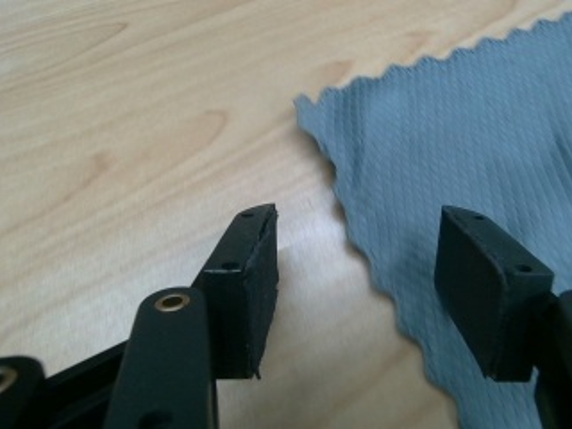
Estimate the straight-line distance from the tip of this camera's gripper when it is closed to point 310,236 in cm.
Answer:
1.3

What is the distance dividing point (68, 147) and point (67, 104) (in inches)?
0.77

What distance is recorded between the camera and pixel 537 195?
11.5 cm

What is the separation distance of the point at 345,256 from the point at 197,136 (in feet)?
0.213

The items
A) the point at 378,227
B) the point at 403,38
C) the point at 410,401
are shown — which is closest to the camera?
the point at 410,401

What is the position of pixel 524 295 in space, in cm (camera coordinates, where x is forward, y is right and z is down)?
(6.4, 4.2, 1.4)

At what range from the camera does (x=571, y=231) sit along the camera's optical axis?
0.109 meters

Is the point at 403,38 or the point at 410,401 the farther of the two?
the point at 403,38

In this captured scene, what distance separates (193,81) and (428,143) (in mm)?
87

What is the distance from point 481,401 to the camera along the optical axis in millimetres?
92

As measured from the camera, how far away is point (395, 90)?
138mm

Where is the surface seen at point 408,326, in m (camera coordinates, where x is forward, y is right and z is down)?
(0.101, 0.033, 0.030)

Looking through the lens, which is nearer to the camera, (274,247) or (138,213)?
(274,247)

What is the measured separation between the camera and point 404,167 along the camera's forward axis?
0.123m

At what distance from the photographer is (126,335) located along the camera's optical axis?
106mm

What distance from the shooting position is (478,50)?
0.475 ft

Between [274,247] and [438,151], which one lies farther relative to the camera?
[438,151]

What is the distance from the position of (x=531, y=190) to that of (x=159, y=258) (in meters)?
0.116

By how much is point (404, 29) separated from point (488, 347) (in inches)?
5.13

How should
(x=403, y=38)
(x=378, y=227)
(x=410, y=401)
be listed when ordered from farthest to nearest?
(x=403, y=38), (x=378, y=227), (x=410, y=401)

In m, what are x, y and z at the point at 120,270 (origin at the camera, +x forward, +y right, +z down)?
(0.114, -0.047, 0.016)

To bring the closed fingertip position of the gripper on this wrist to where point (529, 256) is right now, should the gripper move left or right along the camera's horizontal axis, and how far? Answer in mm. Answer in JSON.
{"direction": "right", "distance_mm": 26}

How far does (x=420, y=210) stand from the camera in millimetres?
116

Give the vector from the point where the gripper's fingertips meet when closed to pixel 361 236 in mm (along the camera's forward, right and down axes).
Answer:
(1, 3, -1)

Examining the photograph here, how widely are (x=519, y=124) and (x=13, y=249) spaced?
0.166 metres

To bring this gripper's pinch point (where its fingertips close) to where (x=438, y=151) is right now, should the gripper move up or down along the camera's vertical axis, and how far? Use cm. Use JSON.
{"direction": "up", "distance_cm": 2.9}

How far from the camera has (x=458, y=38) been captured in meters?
0.149
